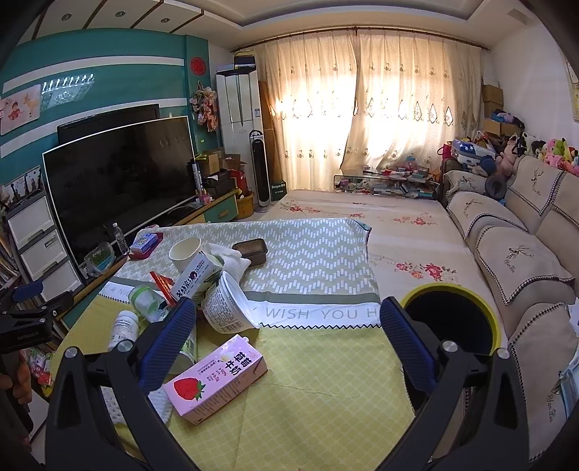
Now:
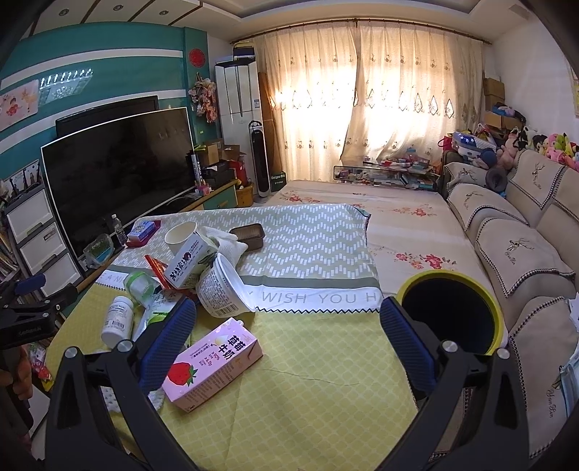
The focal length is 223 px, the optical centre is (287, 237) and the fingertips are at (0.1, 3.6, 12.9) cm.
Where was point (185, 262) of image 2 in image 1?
[191, 281]
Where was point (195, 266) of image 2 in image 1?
[201, 285]
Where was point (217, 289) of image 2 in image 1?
[223, 307]
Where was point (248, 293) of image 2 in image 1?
[252, 309]
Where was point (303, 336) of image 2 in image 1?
[306, 351]
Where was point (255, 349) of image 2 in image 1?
[261, 365]
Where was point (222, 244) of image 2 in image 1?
[226, 262]
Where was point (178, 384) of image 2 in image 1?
[186, 398]
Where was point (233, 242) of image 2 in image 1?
[237, 259]
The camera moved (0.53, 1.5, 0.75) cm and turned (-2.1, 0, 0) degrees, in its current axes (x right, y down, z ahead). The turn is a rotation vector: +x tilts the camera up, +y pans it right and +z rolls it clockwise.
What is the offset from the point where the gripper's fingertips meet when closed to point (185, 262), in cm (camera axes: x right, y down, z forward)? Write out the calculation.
In image 1: (191, 281)
Lens distortion: too large to triangulate
Depth ≈ 25.4 cm
Right of the camera ≈ -12.5 cm
Down from the camera ≈ 3.1 cm
Offset = (right, down, depth) - fingertips = (-12.5, 3.1, 25.4) - (0.1, 3.6, 12.9) = (-12.6, -0.5, 12.5) cm
Between the fingers? no
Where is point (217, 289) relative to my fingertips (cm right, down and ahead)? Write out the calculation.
In image 1: (223, 307)
Lens distortion: small
Without the rotation = (223, 307) rotated by (2.1, 0, 0) degrees = (224, 298)
Disparity in y = 298 - 289 = 9 px, too small to triangulate
Depth ≈ 25.8 cm
Right of the camera ≈ -8.5 cm
Down from the camera ≈ 6.4 cm
Offset = (right, down, depth) - fingertips = (-8.5, 6.4, 25.8) - (0.1, 3.6, 12.9) = (-8.6, 2.8, 12.9) cm
Between the fingers? no
